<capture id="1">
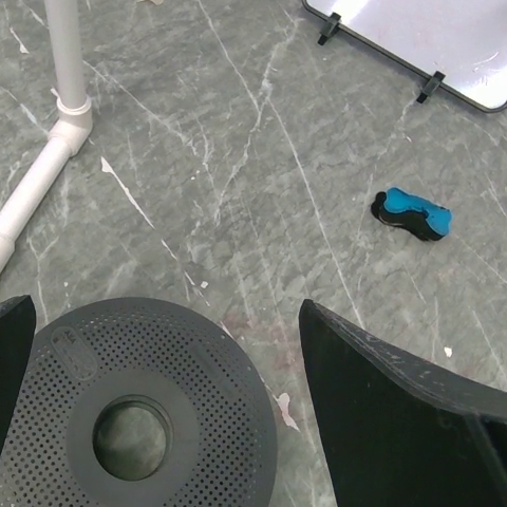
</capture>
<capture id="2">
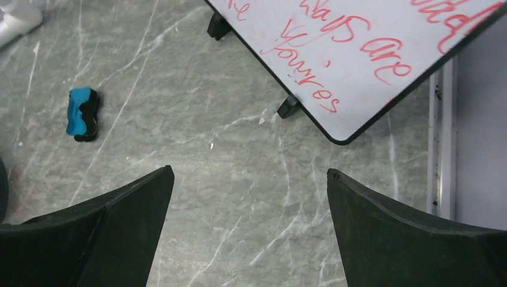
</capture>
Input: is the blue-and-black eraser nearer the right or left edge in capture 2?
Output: left
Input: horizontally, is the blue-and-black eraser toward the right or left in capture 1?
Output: right
